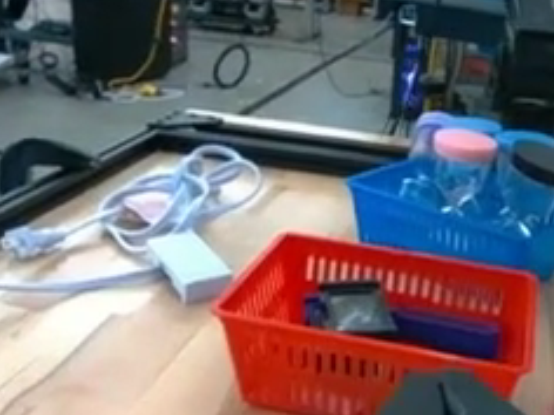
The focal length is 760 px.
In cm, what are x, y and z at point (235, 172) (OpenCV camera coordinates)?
(-3.3, -2.9, 66.8)

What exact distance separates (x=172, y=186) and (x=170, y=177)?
1.6cm

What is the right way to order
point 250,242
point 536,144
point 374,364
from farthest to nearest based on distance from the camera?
point 250,242, point 536,144, point 374,364

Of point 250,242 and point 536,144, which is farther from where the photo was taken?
point 250,242

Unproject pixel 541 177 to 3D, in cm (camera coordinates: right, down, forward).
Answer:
(16.6, -1.9, 46.3)

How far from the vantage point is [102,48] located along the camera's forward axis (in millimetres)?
4486

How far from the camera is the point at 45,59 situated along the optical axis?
4807 mm

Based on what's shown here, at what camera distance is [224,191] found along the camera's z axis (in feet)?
2.200

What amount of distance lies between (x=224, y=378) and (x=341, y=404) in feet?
0.248

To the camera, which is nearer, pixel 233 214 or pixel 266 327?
pixel 266 327

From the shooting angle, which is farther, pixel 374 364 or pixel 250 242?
pixel 250 242

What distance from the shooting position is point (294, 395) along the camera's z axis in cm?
37.5

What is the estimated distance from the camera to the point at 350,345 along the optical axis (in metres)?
0.347

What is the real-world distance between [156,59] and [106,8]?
0.428 meters

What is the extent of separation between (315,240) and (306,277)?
0.024 meters

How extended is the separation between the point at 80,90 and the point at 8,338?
13.955 feet

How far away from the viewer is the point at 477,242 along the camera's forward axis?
19.61 inches

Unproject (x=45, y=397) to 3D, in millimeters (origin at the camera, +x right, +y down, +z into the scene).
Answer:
(-116, 97, 395)

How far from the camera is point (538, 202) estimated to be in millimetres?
479

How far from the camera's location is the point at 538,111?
670 mm

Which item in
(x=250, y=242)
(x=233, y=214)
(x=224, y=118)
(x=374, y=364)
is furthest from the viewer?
(x=224, y=118)

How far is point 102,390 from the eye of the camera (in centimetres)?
40.1

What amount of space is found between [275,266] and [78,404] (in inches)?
5.14
